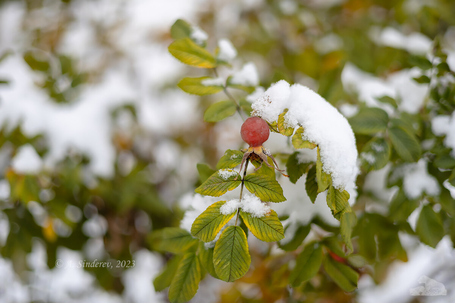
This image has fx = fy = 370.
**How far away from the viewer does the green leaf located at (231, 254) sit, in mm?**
227 millimetres

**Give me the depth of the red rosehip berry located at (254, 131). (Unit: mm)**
230 millimetres

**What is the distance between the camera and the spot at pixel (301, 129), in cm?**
23.2 centimetres

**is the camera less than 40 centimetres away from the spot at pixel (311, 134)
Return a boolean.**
true

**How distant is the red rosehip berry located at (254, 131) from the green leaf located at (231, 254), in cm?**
7.7 centimetres

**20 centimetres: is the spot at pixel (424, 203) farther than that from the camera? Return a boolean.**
true

